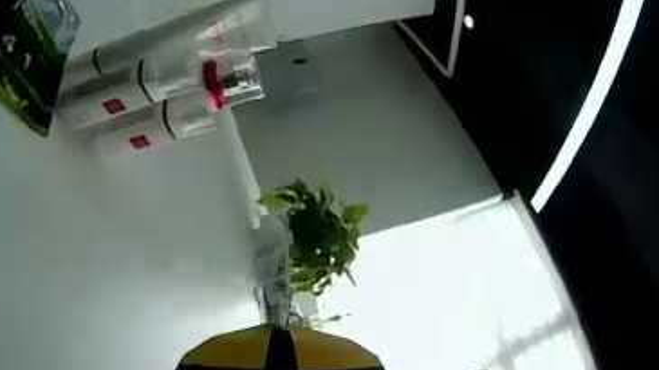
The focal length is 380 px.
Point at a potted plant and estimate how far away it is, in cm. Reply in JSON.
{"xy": [322, 226], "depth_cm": 115.7}
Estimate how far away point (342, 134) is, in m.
3.170
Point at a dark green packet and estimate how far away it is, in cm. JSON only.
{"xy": [13, 27], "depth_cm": 21.6}
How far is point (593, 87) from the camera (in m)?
1.436
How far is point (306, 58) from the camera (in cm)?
368.4
